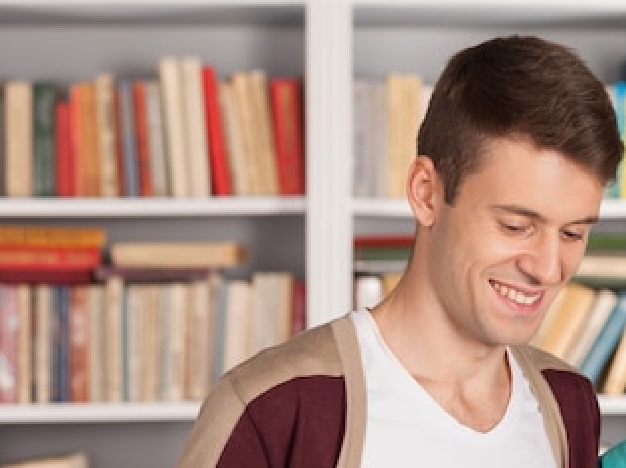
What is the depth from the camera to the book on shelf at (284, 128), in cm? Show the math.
Opposite edges: (284, 77), (289, 194)
Physical size across the view ≈ 25.7 cm
Size in the image = sqrt((289 - 284)^2 + (194 - 77)^2) = 117 px
Focal length ≈ 1620 px
Depth = focal length * physical size / size in the image = 1620 * 25.7 / 117 = 355.8 cm
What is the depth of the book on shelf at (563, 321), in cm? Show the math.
Opposite edges: (584, 286), (547, 352)
Physical size across the view ≈ 16.7 cm
Size in the image = sqrt((584 - 547)^2 + (352 - 286)^2) = 76 px
Depth = focal length * physical size / size in the image = 1620 * 16.7 / 76 = 356.0 cm
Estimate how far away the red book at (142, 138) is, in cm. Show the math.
Opposite edges: (138, 80), (147, 196)
Physical size across the view ≈ 25.4 cm
Size in the image = sqrt((147 - 138)^2 + (196 - 80)^2) = 116 px
Depth = focal length * physical size / size in the image = 1620 * 25.4 / 116 = 354.7 cm
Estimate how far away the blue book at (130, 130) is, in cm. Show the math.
Opposite edges: (123, 80), (131, 196)
Physical size across the view ≈ 25.4 cm
Size in the image = sqrt((131 - 123)^2 + (196 - 80)^2) = 116 px
Depth = focal length * physical size / size in the image = 1620 * 25.4 / 116 = 354.7 cm
